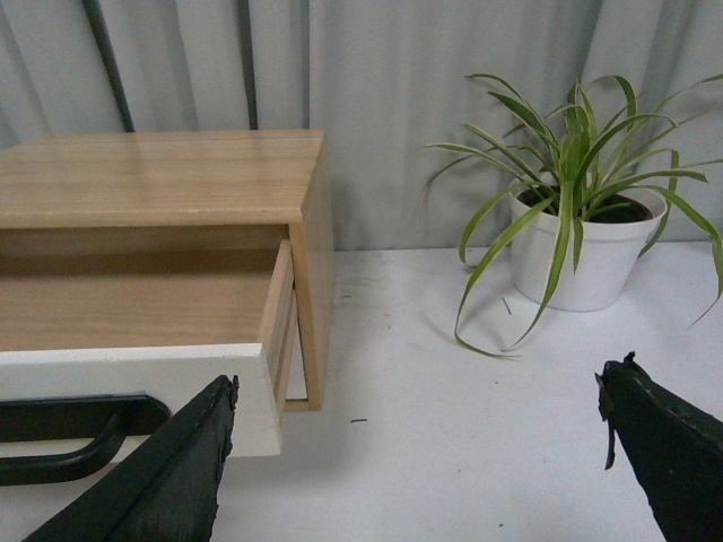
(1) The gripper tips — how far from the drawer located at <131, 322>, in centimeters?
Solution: That's about 30.7 cm.
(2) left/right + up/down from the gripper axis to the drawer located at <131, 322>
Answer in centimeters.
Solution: Move 18.6 cm to the left and 13.4 cm down.
